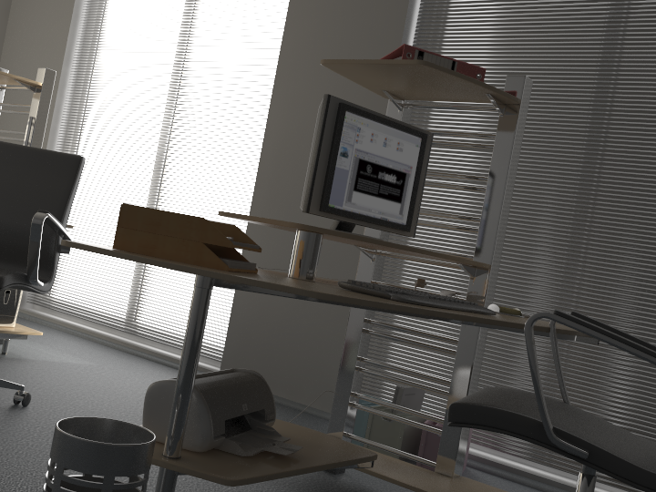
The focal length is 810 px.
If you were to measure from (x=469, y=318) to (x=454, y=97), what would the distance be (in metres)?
1.15

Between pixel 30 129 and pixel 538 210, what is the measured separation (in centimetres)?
276

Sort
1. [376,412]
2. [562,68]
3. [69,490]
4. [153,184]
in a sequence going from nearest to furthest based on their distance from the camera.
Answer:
1. [69,490]
2. [376,412]
3. [562,68]
4. [153,184]

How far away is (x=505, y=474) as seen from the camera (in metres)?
3.58

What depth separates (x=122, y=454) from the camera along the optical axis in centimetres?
159

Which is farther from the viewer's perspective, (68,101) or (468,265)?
(68,101)

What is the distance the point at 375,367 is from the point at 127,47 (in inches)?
115

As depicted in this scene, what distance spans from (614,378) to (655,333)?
9.9 inches

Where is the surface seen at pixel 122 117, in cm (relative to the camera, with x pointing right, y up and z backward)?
(-144, 90, -560)

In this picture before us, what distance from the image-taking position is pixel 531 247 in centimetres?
374

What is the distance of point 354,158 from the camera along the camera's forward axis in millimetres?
2595

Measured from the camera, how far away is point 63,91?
5.80m

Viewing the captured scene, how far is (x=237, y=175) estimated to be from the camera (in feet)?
16.2

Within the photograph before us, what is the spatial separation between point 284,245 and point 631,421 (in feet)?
6.43

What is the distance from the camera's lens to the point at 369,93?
13.9ft

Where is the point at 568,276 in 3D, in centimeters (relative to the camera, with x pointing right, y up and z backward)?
(107, -13, -362)

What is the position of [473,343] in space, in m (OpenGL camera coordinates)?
(0.51, -0.34, -2.84)

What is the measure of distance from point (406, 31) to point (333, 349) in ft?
5.55

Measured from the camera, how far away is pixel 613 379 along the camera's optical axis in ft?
11.4

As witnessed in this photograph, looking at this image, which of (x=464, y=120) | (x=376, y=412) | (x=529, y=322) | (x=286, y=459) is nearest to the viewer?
(x=529, y=322)

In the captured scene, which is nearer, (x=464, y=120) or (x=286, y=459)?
(x=286, y=459)

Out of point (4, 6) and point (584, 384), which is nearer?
point (584, 384)

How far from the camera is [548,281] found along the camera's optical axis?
3.67m
